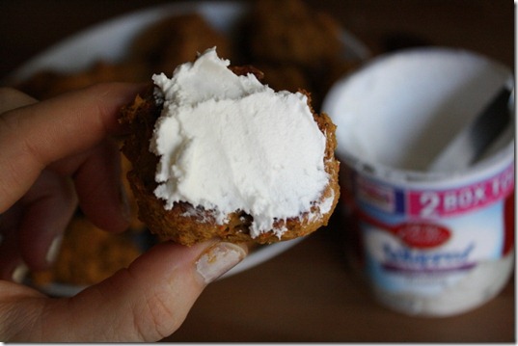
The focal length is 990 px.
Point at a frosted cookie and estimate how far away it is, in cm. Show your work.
Location: (229, 156)
Edge pixels: (121, 119), (339, 191)
Apparent size = √((339 − 121)² + (191 − 119)²) = 230 px
Physical size ≈ 6.9 cm
Distance = focal length × physical size ÷ apparent size = 990 × 6.9 ÷ 230 = 29.7 cm
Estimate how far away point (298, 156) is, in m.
0.299
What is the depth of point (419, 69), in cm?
43.6
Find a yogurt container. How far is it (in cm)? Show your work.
Location: (414, 200)
Edge pixels: (406, 50), (445, 314)
Apparent size = √((445 − 406)² + (314 − 50)²) = 267 px
Physical size ≈ 11.4 cm
Distance = focal length × physical size ÷ apparent size = 990 × 11.4 ÷ 267 = 42.3 cm
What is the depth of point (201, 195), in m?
0.297
